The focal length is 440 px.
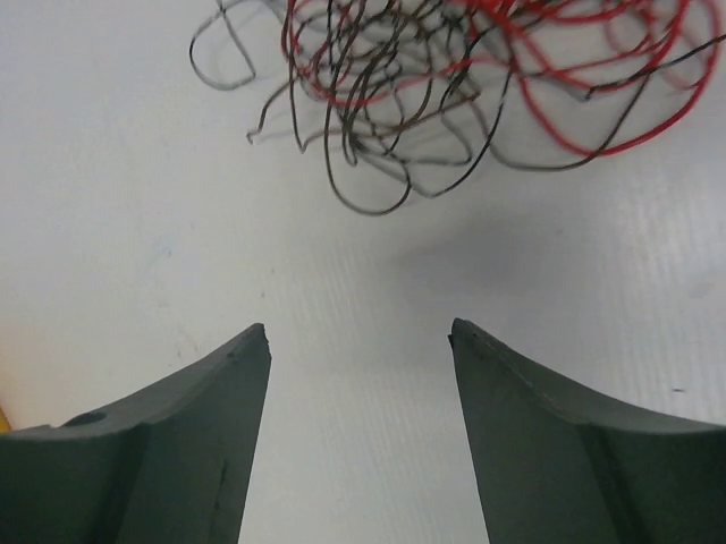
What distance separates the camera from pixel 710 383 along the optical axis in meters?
0.201

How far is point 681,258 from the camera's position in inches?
7.90

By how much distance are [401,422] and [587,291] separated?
0.125 metres

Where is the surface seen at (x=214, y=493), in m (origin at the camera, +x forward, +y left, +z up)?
(0.094, 0.032, -0.047)

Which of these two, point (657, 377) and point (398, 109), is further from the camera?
point (398, 109)

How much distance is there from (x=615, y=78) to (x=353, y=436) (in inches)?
9.35

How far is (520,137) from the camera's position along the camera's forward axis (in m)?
0.222

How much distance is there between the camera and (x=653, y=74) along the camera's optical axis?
0.199 m

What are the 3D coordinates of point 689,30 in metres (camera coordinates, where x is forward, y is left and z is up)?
(0.190, -0.142, 0.106)

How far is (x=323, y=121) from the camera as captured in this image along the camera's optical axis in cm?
26.1

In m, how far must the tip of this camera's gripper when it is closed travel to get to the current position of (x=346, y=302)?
0.115

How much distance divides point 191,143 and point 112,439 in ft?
0.901

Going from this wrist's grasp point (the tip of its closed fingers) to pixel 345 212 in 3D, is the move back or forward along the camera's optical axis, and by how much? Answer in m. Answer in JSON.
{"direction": "forward", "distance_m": 0.110}

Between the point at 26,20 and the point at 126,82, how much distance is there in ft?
0.386

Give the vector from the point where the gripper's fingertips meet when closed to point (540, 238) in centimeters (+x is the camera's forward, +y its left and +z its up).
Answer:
(7.3, -9.1, 3.6)

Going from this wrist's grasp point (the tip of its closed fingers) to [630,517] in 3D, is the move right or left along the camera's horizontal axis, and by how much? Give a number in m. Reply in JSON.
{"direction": "right", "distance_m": 0.036}

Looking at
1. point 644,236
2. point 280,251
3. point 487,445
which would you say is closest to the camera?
point 487,445

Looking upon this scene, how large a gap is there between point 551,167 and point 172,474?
20.9cm

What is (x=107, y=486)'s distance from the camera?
56 mm

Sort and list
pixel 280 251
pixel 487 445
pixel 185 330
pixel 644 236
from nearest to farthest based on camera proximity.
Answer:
pixel 487 445 → pixel 644 236 → pixel 280 251 → pixel 185 330

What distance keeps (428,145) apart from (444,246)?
5.5 centimetres

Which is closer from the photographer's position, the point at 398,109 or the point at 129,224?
the point at 398,109

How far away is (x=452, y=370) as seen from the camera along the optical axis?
9.62 inches

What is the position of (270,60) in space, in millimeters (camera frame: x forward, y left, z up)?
(270, 57, 132)

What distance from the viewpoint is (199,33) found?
0.945 ft

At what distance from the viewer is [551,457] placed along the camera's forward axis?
72 mm
